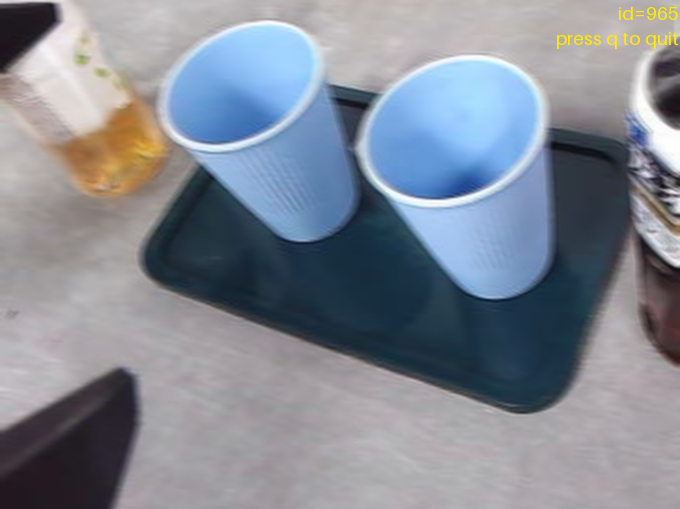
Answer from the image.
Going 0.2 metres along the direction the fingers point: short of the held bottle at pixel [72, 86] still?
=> Yes.
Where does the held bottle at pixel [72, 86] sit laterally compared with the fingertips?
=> Left 0.195 metres.
